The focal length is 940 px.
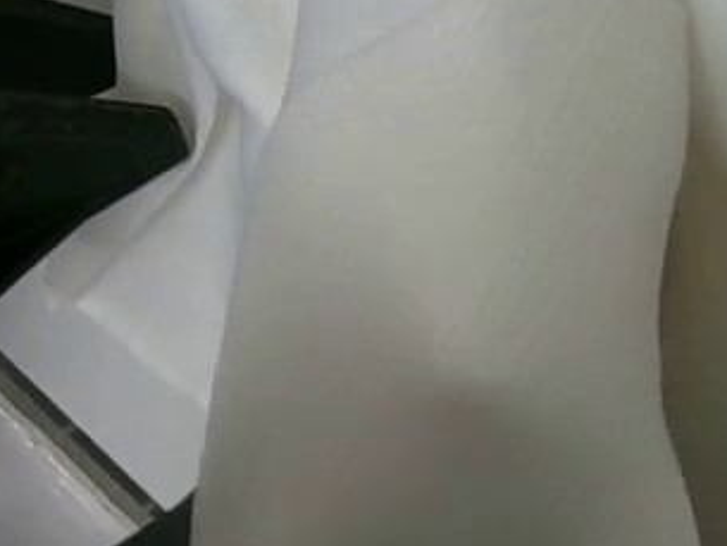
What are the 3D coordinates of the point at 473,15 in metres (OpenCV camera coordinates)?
(0.011, -0.026, 0.098)

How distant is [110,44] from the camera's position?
0.216 metres

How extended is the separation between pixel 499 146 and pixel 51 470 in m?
0.387

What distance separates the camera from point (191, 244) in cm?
24.4

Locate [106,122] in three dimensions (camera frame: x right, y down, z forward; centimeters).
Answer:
(-5.4, -3.1, 19.7)

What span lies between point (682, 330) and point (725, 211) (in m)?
0.023

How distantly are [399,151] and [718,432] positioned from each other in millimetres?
90

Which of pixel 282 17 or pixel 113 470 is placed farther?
pixel 113 470

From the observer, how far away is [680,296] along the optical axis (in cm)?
14.6

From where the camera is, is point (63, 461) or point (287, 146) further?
point (63, 461)

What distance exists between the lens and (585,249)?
0.092 m

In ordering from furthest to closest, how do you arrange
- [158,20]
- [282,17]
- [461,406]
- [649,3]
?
[158,20] → [282,17] → [649,3] → [461,406]

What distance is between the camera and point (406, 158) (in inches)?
3.71

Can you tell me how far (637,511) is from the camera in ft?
0.277

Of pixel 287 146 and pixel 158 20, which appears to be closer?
pixel 287 146

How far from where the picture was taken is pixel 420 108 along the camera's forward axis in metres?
0.096

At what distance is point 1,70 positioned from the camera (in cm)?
21.0

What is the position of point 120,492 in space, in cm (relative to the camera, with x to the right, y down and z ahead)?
(-10.8, 9.7, 40.7)

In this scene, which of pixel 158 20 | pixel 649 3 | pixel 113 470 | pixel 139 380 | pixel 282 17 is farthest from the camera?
pixel 113 470

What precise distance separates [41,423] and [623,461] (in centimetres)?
37.7

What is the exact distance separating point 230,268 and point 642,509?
0.547ft

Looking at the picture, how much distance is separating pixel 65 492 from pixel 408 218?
1.266ft

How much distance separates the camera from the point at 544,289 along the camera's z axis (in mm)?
88
